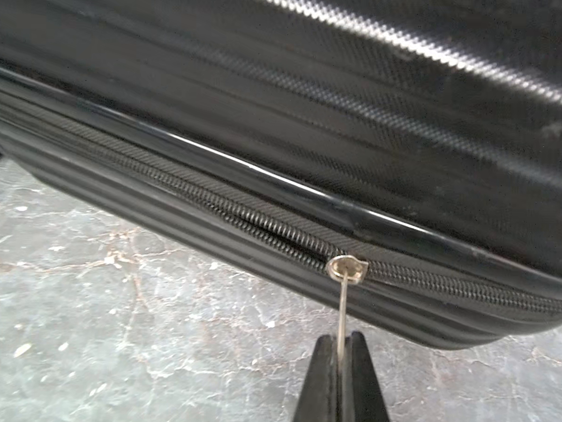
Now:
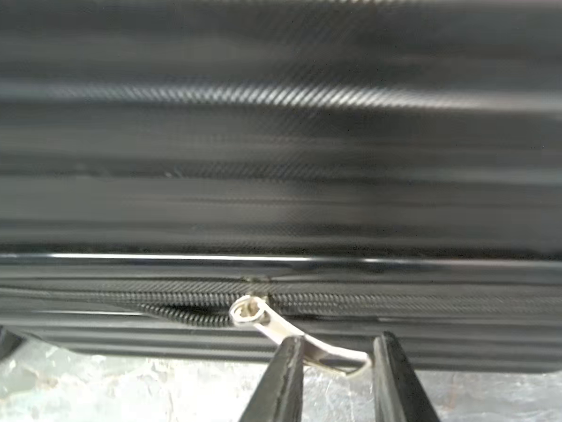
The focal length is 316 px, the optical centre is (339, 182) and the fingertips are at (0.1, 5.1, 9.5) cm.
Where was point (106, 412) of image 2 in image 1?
[68, 296]
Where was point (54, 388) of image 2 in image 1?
[9, 272]
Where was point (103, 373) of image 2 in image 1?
[63, 261]
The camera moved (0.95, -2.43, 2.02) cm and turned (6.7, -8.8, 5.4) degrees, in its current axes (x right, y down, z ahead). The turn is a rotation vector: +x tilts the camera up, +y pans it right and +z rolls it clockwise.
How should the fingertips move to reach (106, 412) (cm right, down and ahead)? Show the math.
Match in image 1: (68, 296)
Lens distortion: small, but non-square pixels can throw off triangulation
Estimated depth ≈ 18.3 cm
Right of the camera ≈ -13.5 cm
Down from the camera ≈ 12.5 cm
Offset = (right, down, depth) - fingertips = (-13.5, 12.5, 18.3) - (0.1, 5.1, 9.5) = (-13.6, 7.4, 8.8) cm
Between the fingers? no
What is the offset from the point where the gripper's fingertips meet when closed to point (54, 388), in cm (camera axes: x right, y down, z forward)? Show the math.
Match in image 1: (9, 272)
Lens distortion: small, but non-square pixels can throw off triangulation
Estimated depth ≈ 19.1 cm
Right of the camera ≈ -17.3 cm
Down from the camera ≈ 11.7 cm
Offset = (right, down, depth) - fingertips = (-17.3, 11.7, 19.1) - (0.1, 5.1, 9.5) = (-17.4, 6.6, 9.6) cm
Between the fingers? no
